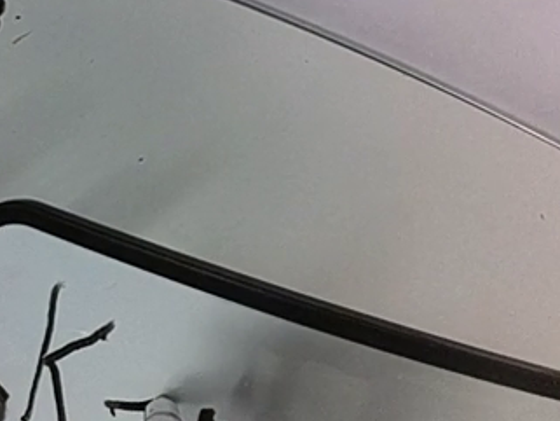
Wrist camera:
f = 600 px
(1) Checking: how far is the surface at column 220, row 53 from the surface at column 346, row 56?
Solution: about 123 millimeters
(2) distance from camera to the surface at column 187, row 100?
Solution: about 488 millimeters
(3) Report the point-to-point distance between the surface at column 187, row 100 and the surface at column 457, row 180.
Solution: about 231 millimeters
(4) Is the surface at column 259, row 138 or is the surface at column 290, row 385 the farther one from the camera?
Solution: the surface at column 259, row 138
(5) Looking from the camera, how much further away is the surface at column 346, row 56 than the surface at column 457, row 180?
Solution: about 96 millimeters
